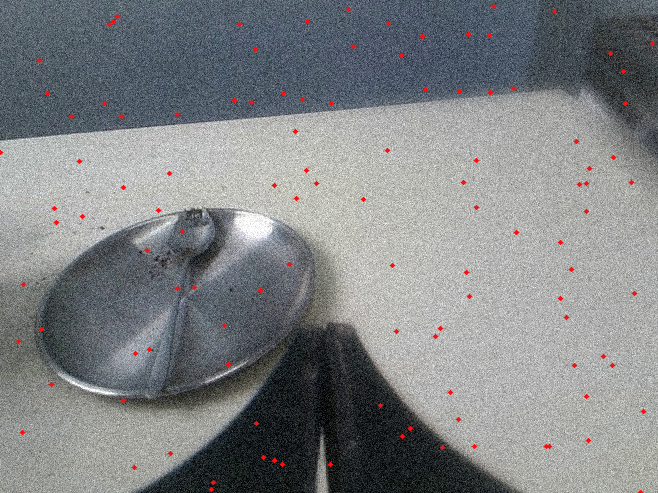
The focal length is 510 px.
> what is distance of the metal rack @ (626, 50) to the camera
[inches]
21.4
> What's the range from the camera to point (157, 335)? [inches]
14.5
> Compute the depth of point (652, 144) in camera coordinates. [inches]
19.6
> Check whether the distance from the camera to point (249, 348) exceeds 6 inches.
yep
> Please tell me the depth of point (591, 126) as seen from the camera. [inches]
23.3
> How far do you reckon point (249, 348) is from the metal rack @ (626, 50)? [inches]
19.6
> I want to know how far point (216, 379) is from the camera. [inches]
12.6
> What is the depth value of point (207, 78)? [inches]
32.5
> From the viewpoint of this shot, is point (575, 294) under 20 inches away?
yep
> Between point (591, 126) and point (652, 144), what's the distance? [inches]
4.0
